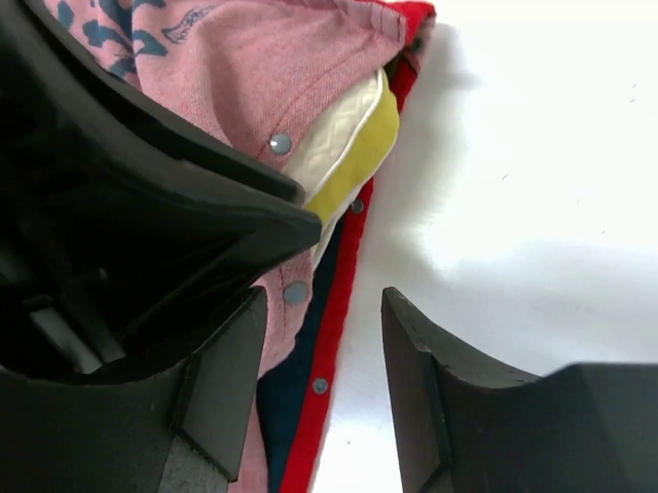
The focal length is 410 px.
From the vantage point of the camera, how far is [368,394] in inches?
10.97

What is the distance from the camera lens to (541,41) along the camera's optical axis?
0.899 feet

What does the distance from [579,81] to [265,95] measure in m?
0.200

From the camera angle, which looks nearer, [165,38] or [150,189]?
[150,189]

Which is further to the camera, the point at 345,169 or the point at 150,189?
the point at 345,169

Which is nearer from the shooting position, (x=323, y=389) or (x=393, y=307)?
(x=393, y=307)

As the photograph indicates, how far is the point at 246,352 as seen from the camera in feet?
0.387

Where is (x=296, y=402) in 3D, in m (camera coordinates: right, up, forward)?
(-0.031, -0.116, 0.295)

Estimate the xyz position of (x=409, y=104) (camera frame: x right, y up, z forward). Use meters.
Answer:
(0.055, 0.108, 0.311)

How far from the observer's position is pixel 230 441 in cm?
10.3

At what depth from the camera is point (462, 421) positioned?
5.2 centimetres

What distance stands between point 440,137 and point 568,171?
0.088 m

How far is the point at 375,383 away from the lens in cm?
27.8

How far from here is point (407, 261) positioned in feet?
0.937

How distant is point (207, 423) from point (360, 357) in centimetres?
21.1

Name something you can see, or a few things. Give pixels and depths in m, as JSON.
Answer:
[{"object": "pillow", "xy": [344, 135], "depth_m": 0.229}]

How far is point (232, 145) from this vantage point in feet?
0.732

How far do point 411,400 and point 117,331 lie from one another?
7.5 centimetres
